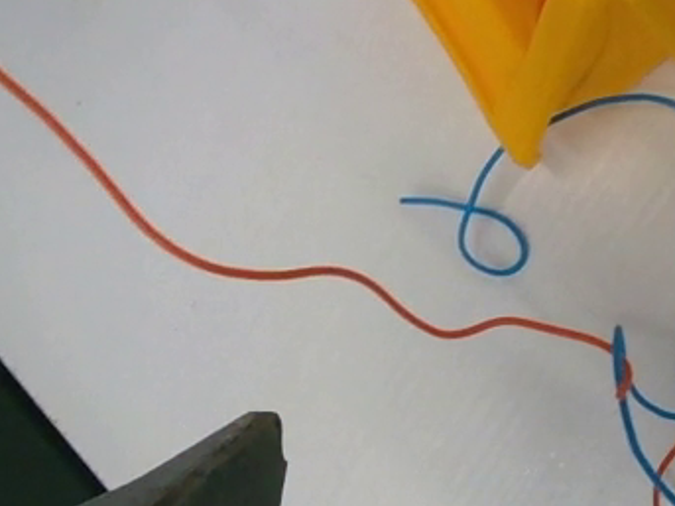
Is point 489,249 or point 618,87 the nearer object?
point 618,87

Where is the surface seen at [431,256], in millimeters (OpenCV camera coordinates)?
(30, 1, 268)

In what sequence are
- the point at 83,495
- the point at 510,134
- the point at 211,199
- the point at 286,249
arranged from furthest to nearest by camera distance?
1. the point at 83,495
2. the point at 211,199
3. the point at 286,249
4. the point at 510,134

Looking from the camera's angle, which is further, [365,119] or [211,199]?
[211,199]

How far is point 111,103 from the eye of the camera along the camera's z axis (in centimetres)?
35.4

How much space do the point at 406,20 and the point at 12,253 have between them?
199 millimetres

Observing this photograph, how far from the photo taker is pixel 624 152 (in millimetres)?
234

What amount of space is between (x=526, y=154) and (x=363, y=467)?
4.70 inches

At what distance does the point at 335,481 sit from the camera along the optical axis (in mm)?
283

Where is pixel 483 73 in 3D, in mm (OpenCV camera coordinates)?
(39, -47, 223)

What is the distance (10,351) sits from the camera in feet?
1.25

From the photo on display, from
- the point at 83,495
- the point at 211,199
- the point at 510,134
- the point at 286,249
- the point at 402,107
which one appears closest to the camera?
the point at 510,134

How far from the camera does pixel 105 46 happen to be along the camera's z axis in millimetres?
358

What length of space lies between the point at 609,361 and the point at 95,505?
164 mm

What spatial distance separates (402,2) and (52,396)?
0.21m

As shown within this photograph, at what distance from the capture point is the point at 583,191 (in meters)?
0.24

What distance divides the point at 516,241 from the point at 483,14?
6.8 centimetres

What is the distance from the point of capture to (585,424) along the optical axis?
0.769 ft

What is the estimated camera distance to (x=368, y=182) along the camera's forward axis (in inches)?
11.16

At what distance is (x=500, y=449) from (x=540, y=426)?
0.01 metres

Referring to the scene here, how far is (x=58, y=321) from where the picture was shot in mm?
364

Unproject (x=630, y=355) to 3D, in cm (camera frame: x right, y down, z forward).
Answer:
(8.3, 2.8, 22.8)

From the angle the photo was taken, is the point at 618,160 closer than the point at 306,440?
Yes
